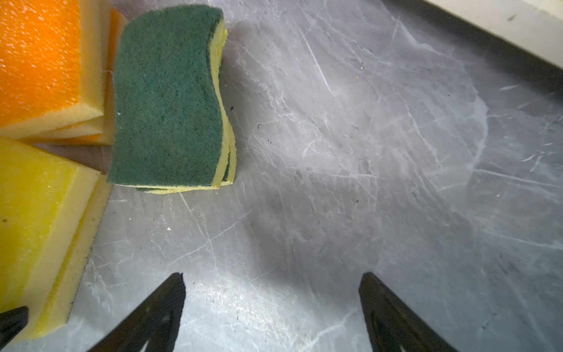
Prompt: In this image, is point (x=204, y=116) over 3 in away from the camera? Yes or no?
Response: Yes

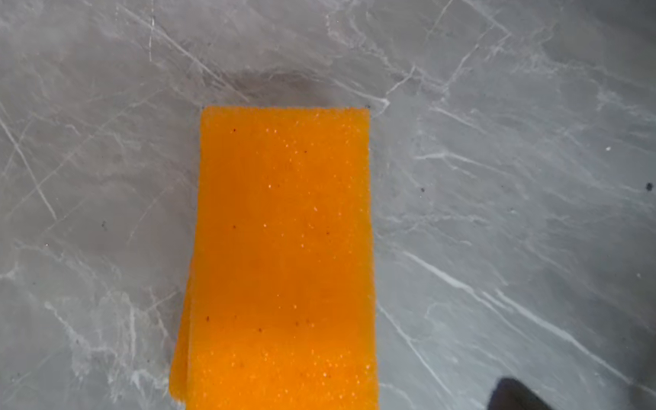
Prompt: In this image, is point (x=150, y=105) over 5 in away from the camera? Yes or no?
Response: Yes

